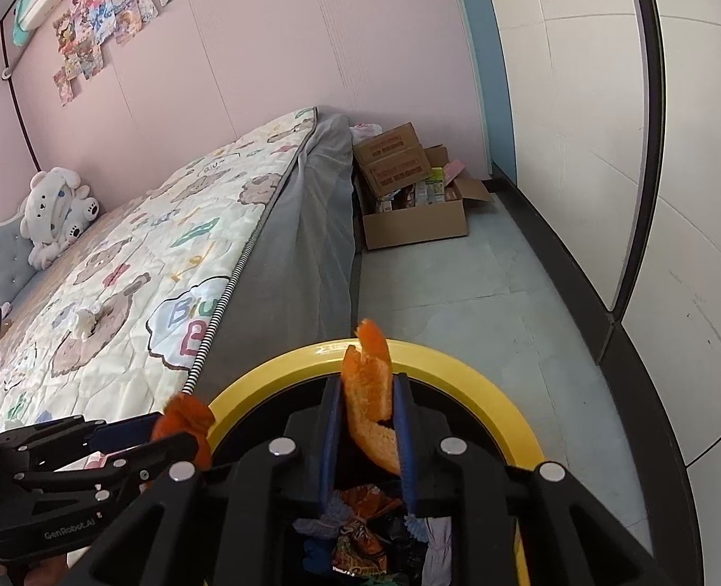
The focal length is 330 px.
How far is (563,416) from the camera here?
64.6cm

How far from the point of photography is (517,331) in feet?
2.92

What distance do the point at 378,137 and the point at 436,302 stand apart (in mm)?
702

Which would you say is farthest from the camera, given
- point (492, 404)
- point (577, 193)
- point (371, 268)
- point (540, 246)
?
point (371, 268)

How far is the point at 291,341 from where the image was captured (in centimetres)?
45.7

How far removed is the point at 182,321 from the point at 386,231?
1.12 m

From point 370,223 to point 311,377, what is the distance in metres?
1.14

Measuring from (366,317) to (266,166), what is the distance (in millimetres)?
585

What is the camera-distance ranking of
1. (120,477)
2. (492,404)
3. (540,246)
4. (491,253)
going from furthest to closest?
(491,253), (540,246), (492,404), (120,477)

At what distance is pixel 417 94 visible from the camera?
1.31 m

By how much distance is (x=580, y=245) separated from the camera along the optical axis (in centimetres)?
72.0

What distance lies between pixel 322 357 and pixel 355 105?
4.737 feet

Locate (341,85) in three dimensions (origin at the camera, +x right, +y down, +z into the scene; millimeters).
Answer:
(-94, -967, 1304)

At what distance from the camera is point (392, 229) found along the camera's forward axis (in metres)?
1.35

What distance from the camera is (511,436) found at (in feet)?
0.58

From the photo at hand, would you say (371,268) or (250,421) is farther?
(371,268)

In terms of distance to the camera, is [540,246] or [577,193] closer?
[577,193]

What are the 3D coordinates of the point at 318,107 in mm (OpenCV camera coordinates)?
(-202, -890, 1382)

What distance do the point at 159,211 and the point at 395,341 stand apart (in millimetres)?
972

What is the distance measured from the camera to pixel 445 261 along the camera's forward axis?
48.16 inches

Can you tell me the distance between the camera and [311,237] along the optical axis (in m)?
0.62

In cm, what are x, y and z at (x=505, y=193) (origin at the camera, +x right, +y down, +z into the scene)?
(66.0, -46.0, 135.3)

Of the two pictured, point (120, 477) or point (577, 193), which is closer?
point (120, 477)
